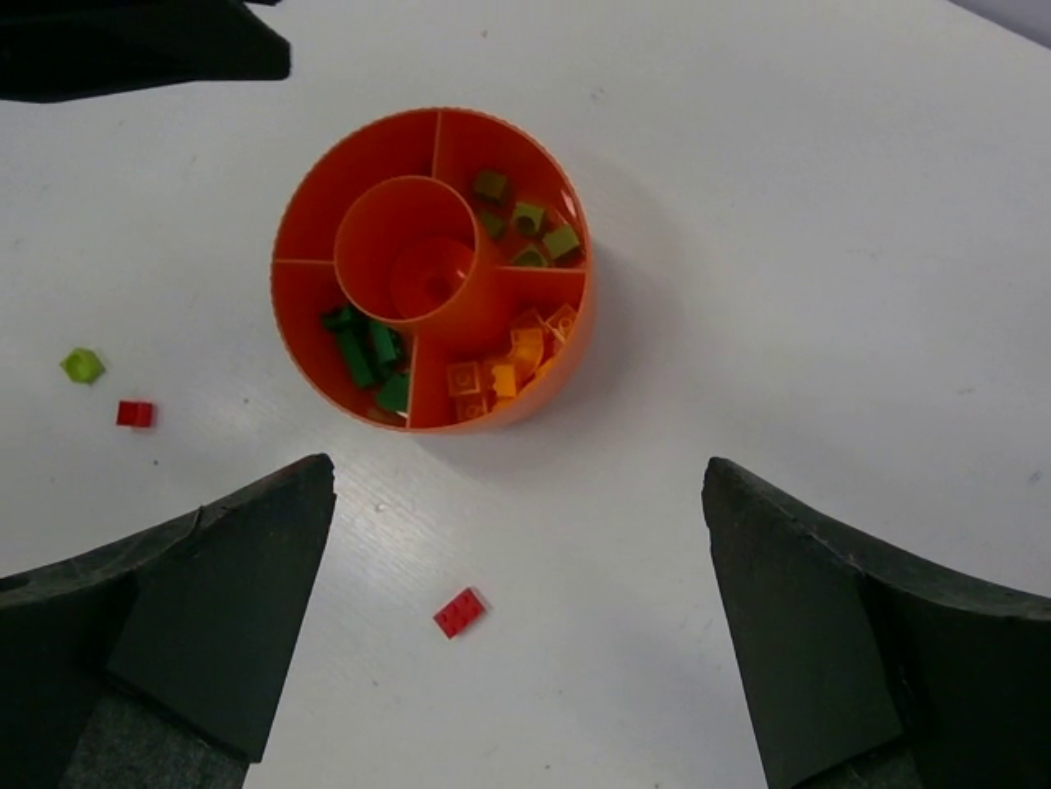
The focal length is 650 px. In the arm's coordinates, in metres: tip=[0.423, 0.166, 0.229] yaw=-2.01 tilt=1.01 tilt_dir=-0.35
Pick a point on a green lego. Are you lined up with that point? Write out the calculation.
Green lego: pixel (82, 365)
Where the gripper would land if lowered vertically: (589, 472)
Gap right in the picture ≈ -0.323 m
Gap up in the picture ≈ 0.067 m
Picture right, in the arm's axes = (cos(yaw), sin(yaw)) = (cos(-2.01), sin(-2.01)) = (-0.425, -0.905)
Picture up, in the arm's axes = (-sin(yaw), cos(yaw)) = (0.905, -0.425)
Move = gap right × picture right + gap up × picture up = -0.323 × (-0.425, -0.905) + 0.067 × (0.905, -0.425) = (0.198, 0.264) m
New position = tip + move = (0.423, 0.166) + (0.198, 0.264) = (0.621, 0.430) m
Length of the move = √(0.198² + 0.264²) = 0.330 m
Lined up (within 0.02 m)? 0.330 ≥ 0.02, so no
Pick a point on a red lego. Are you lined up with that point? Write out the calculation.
Red lego: pixel (465, 609)
Where the gripper would land if lowered vertically: (589, 472)
Gap right in the picture ≈ -0.070 m
Gap up in the picture ≈ -0.075 m
Picture right, in the arm's axes = (cos(yaw), sin(yaw)) = (cos(-2.01), sin(-2.01)) = (-0.425, -0.905)
Picture up, in the arm's axes = (-sin(yaw), cos(yaw)) = (0.905, -0.425)
Move = gap right × picture right + gap up × picture up = -0.070 × (-0.425, -0.905) + (-0.075) × (0.905, -0.425) = (-0.038, 0.095) m
New position = tip + move = (0.423, 0.166) + (-0.038, 0.095) = (0.385, 0.261) m
Length of the move = √((-0.038)² + 0.095²) = 0.102 m
Lined up (within 0.02 m)? 0.102 ≥ 0.02, so no
